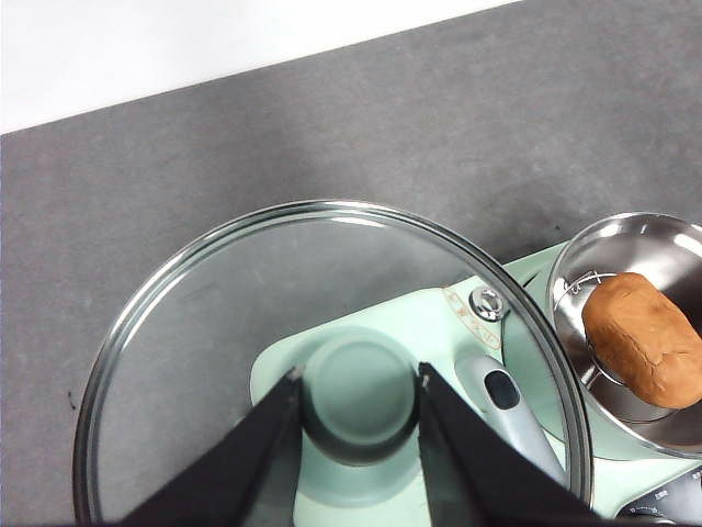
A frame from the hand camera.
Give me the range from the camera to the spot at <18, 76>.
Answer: 17.3 inches.
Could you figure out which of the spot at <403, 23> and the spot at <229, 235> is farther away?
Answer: The spot at <403, 23>.
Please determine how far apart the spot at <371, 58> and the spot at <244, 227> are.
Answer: 17.4 inches.
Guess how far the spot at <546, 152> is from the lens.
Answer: 20.8 inches.
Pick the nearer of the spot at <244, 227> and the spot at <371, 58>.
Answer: The spot at <244, 227>.
